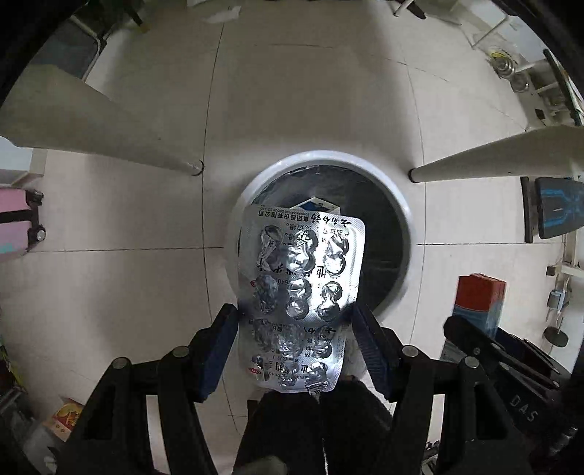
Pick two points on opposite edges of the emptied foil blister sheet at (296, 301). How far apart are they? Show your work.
True span ≈ 5.7 cm
Opposite edges: (238, 294), (344, 307)
Span in the image = √((344 − 238)² + (307 − 294)²) = 107 px
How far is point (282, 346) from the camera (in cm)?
11.3
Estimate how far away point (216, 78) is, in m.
0.45
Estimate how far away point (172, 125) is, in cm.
45.9
